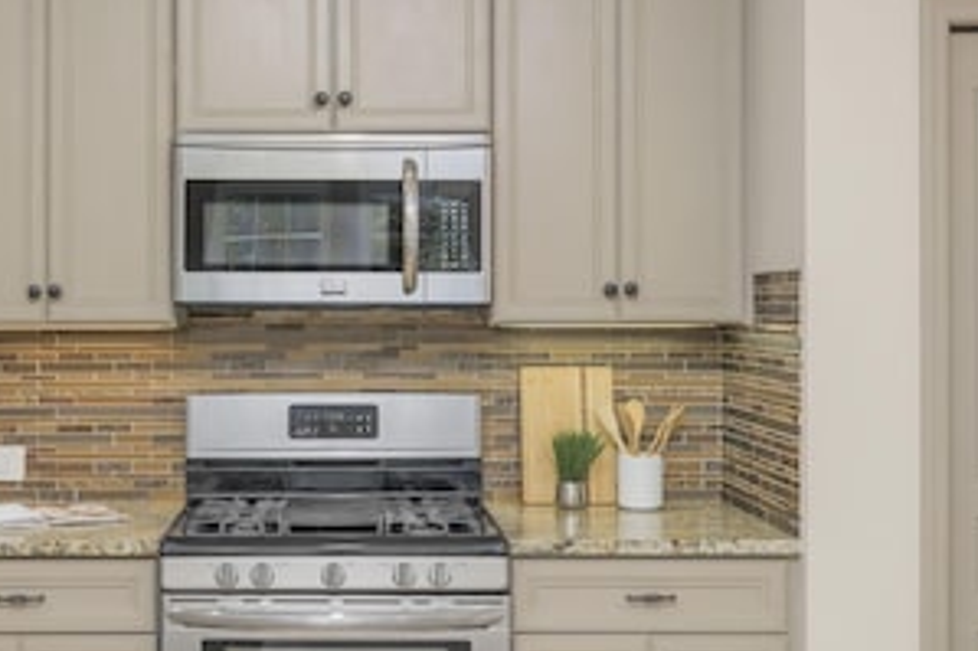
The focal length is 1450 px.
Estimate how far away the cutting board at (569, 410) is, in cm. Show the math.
Endpoints: (550, 364), (550, 506)
Actual size ~ 36.0 cm
Size in pixels = 506 - 364 = 142 px
Distance from the camera = focal length * actual size / size in pixels = 1450 * 36.0 / 142 = 367.6 cm
